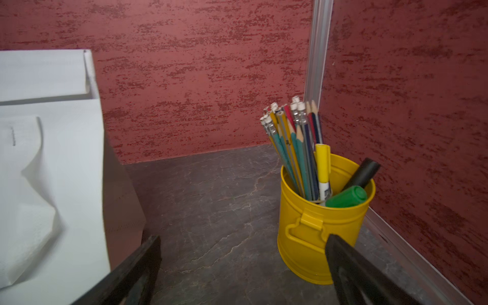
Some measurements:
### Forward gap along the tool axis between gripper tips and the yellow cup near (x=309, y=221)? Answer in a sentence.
I'd say 2 in.

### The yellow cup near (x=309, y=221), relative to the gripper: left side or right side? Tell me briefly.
Should be right.

